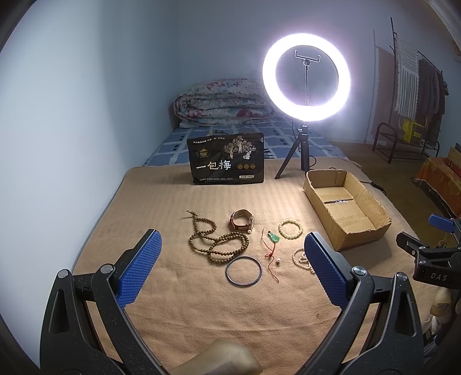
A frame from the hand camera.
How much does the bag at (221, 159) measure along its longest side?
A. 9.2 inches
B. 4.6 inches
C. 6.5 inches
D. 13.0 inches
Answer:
A
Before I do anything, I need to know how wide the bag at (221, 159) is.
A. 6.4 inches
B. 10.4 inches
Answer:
A
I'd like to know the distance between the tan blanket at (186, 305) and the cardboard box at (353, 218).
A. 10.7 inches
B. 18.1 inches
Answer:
B
